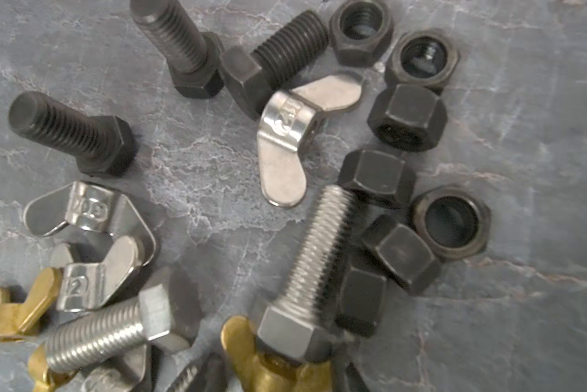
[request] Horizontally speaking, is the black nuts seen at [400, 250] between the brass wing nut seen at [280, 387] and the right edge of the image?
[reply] Yes.
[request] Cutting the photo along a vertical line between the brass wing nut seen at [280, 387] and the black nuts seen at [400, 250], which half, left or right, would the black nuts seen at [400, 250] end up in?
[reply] Right.
